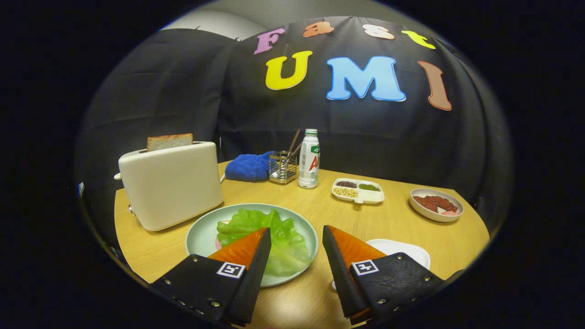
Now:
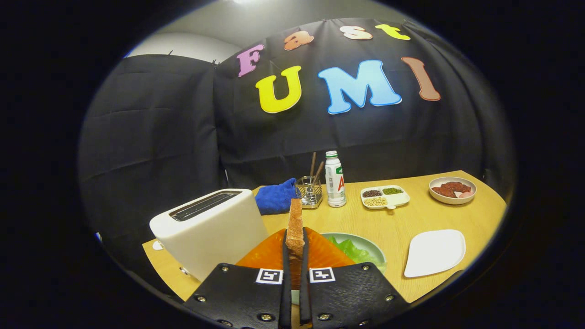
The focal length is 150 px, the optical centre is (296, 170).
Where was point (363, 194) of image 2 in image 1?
[336, 183]
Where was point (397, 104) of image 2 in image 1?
[400, 102]
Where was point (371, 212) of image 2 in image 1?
[336, 201]
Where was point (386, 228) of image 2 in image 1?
[342, 219]
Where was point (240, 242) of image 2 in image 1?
[185, 189]
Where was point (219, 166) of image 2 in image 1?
[215, 132]
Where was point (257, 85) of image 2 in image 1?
[267, 63]
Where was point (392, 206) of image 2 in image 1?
[360, 201]
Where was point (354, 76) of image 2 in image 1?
[362, 68]
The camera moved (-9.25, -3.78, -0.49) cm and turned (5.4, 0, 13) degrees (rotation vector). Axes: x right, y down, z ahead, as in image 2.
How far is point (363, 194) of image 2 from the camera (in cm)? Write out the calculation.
Same point in image 1: (336, 183)
Lens distortion: too large to triangulate
Depth by eye ≈ 50.4 cm
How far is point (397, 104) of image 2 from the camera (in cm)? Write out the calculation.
Same point in image 1: (400, 102)
Lens distortion: too large to triangulate
Depth by eye ≈ 49.3 cm
